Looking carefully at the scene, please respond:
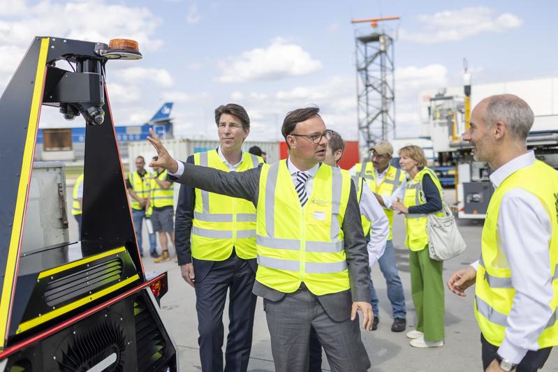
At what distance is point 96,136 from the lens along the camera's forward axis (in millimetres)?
2746

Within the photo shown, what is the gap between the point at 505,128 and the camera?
1.98 m

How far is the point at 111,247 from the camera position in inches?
109

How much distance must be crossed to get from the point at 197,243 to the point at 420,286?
2279mm

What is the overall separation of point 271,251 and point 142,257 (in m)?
7.32

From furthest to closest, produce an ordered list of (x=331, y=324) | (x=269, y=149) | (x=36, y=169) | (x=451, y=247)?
(x=269, y=149), (x=451, y=247), (x=36, y=169), (x=331, y=324)

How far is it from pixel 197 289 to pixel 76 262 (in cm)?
119

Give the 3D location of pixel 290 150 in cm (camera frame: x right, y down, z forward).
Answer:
(6, -19, 267)

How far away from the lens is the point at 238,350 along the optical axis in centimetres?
343

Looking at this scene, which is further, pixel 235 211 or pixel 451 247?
pixel 451 247

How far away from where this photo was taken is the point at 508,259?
187 cm

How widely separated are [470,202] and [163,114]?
170ft

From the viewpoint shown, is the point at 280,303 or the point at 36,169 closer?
the point at 280,303

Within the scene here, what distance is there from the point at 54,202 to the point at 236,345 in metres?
1.54

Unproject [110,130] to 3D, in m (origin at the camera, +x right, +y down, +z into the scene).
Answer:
(-0.91, -0.30, 2.71)

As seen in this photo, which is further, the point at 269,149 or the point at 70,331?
the point at 269,149

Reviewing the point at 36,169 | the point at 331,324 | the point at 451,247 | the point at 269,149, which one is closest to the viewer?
the point at 331,324

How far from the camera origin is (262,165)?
2.78 meters

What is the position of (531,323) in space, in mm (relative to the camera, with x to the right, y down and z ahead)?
(890, 484, 1762)

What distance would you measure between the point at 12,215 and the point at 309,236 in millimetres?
1323

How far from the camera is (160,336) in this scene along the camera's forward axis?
9.70 ft

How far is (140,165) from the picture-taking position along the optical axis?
30.6ft

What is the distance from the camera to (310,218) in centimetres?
251
